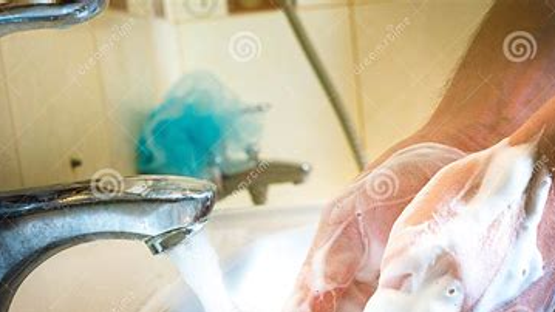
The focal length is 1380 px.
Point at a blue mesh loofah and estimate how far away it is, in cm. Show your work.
Pixel: (197, 128)
Endpoints: (138, 156), (258, 108)
Apparent size = sqrt((258 - 138)**2 + (156 - 108)**2) = 129 px
Actual size ~ 12.0 cm
Distance = focal length * actual size / apparent size = 1380 * 12.0 / 129 = 128.4 cm
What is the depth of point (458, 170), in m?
1.226
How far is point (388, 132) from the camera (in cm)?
125.5
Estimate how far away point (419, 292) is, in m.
1.199
